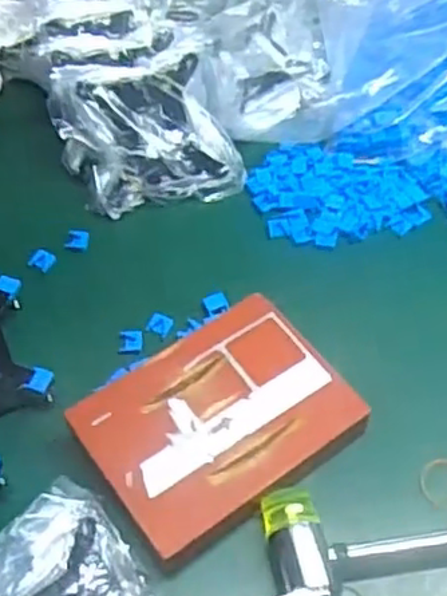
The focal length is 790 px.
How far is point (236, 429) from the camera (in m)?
0.427
